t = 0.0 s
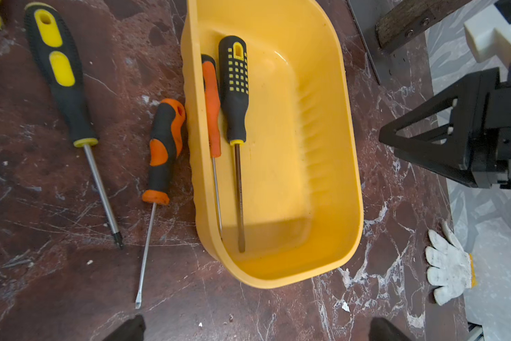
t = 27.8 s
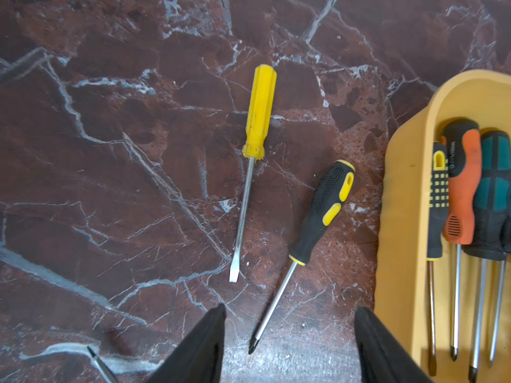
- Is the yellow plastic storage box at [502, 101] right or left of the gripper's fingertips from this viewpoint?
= right
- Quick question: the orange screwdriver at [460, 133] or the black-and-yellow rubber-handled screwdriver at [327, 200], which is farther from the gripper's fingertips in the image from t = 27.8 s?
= orange screwdriver
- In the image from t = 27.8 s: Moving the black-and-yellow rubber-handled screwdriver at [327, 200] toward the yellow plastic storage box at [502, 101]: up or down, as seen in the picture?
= up
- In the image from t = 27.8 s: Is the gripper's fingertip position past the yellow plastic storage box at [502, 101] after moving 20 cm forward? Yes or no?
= yes
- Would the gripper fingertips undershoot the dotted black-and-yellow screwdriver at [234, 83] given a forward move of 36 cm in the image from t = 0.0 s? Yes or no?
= no
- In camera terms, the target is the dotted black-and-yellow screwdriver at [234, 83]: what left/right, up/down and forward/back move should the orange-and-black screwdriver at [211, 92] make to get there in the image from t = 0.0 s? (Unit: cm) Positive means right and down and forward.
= [+1.9, -1.1, +0.9]
